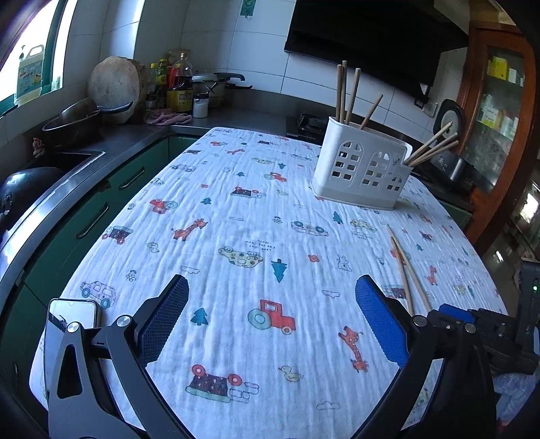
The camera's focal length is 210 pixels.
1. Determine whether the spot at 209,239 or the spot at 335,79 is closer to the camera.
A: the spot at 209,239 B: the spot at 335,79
A
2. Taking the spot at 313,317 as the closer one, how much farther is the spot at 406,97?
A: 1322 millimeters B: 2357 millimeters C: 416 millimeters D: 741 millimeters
D
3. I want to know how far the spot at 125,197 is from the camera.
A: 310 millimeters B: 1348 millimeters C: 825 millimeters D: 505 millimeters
D
